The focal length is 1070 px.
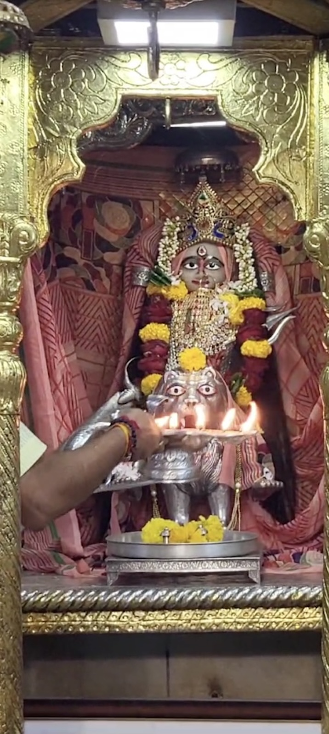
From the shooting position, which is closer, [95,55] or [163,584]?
[95,55]

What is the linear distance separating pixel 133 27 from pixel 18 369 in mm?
746

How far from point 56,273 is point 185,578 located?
1119mm

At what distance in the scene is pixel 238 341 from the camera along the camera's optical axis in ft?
11.5

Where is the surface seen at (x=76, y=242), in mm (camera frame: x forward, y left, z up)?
(3523, 287, 409)

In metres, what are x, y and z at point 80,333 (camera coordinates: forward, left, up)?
(3.50, 0.27, 0.11)

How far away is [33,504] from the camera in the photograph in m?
2.60

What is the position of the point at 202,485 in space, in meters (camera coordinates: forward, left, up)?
(3.34, -0.12, -0.37)

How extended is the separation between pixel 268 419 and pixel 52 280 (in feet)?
2.72

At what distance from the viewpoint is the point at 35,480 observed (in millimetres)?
2602

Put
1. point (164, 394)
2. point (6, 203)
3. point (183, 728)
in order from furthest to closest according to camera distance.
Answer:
point (164, 394) → point (183, 728) → point (6, 203)

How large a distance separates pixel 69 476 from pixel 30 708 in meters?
0.64

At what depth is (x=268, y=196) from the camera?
3.54 metres

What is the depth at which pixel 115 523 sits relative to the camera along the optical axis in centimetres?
338

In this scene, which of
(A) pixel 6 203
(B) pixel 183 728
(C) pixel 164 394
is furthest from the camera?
(C) pixel 164 394

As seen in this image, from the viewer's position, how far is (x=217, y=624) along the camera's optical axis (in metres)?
2.77

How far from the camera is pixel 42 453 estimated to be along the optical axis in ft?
8.71

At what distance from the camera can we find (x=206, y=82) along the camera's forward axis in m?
2.28

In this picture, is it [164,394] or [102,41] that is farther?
[164,394]

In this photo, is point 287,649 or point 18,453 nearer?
point 18,453

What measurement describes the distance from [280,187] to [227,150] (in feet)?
3.90

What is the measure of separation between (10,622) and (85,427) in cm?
89

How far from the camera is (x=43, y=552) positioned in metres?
3.21
